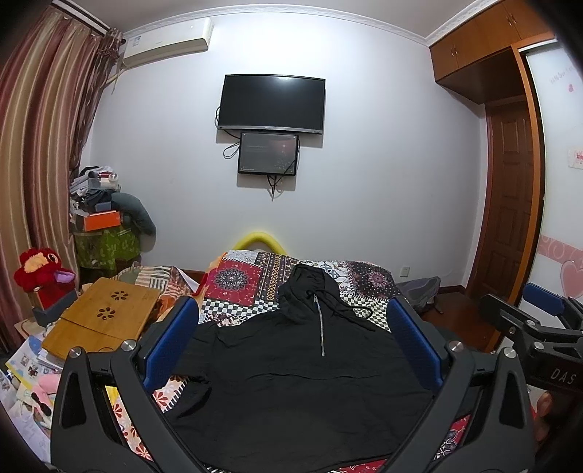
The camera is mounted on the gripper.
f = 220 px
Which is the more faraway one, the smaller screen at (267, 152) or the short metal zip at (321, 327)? smaller screen
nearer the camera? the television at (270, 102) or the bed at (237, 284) bed
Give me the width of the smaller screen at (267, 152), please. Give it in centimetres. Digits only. 39.0
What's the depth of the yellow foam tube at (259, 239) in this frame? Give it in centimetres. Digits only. 157.5
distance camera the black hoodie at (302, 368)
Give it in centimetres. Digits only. 39.8
